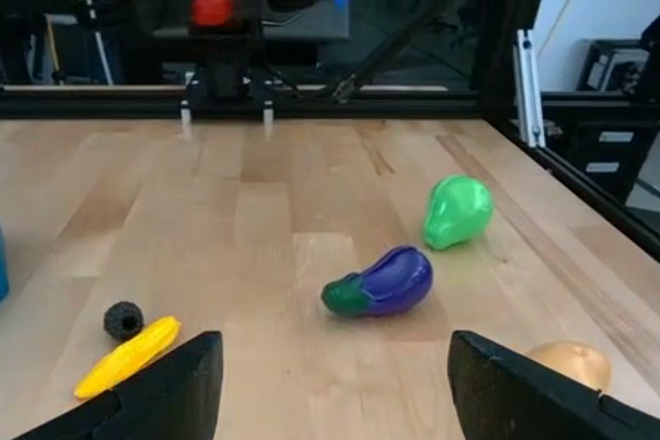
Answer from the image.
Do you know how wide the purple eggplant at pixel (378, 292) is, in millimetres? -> 31 mm.
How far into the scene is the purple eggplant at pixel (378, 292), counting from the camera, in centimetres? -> 29 cm.
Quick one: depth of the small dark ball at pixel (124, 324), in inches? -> 11 in.
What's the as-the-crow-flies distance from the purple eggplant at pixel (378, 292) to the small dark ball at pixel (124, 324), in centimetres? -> 15 cm.
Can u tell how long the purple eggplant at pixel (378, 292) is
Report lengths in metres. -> 0.06 m.
